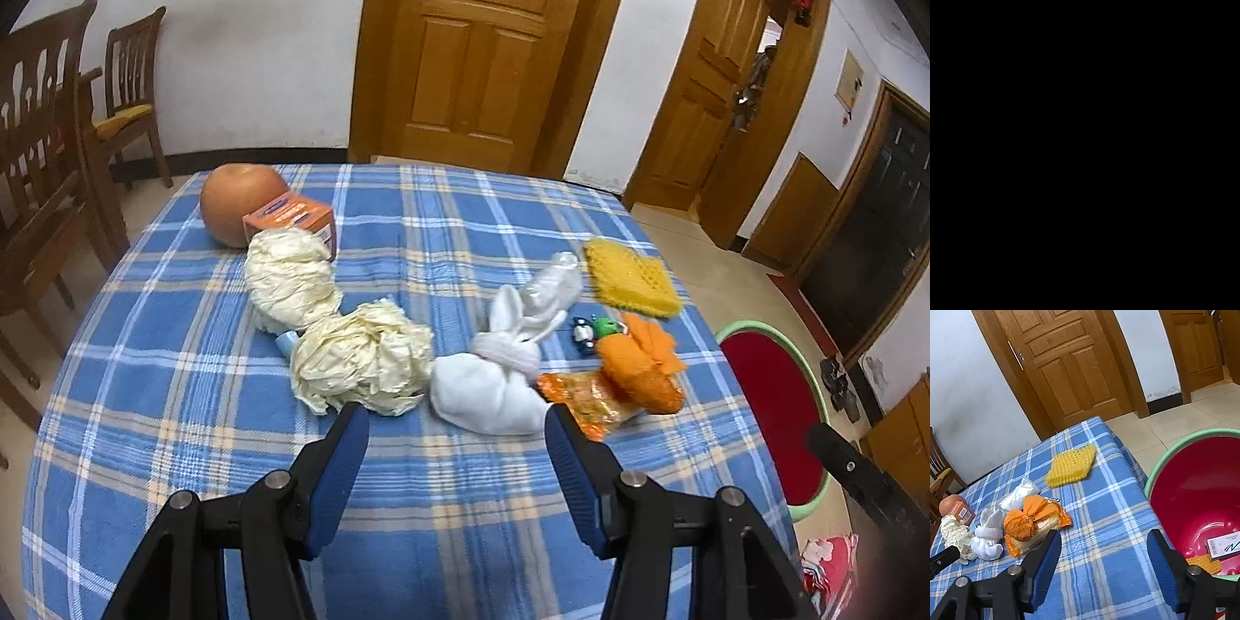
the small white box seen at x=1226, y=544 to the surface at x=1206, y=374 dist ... 205.6 cm
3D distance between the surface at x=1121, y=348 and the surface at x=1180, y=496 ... 135.3 cm
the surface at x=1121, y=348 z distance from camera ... 126.8 cm
